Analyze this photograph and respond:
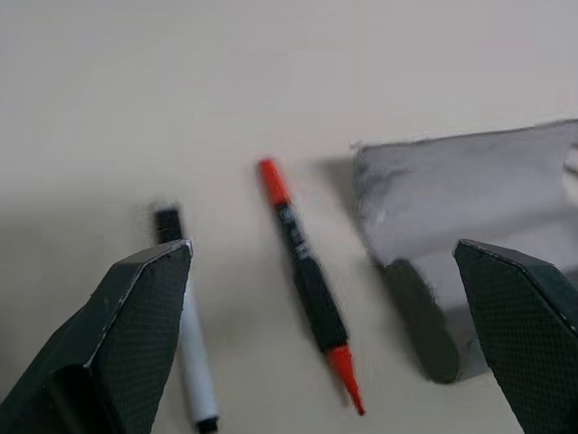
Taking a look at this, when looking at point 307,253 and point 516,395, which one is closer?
point 516,395

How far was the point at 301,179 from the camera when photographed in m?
0.23

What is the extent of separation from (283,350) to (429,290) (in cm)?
7.2

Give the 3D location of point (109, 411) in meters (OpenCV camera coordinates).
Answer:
(-0.029, 0.031, 0.060)

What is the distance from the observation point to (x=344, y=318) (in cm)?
18.2

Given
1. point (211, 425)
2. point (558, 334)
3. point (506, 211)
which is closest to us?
point (558, 334)

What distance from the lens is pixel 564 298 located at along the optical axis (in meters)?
0.07

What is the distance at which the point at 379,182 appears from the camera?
212 millimetres

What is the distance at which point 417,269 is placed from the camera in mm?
182

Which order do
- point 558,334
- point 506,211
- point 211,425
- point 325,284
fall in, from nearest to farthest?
1. point 558,334
2. point 211,425
3. point 325,284
4. point 506,211

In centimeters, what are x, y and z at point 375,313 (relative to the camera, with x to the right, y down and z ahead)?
(4.3, 4.7, 18.6)

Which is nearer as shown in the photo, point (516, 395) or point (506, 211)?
point (516, 395)

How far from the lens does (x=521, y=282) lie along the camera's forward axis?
0.239 ft

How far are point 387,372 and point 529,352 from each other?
4.23 inches

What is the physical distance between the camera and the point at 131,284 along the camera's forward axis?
0.226 ft

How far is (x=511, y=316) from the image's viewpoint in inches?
3.02

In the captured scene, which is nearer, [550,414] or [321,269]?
[550,414]

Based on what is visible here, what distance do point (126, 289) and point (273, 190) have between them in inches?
5.91

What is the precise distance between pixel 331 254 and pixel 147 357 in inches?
5.43

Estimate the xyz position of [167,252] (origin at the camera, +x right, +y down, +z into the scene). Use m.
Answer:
(-0.028, 0.008, 0.088)

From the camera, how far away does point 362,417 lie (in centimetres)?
15.6

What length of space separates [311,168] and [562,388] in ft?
0.60

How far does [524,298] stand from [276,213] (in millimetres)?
145
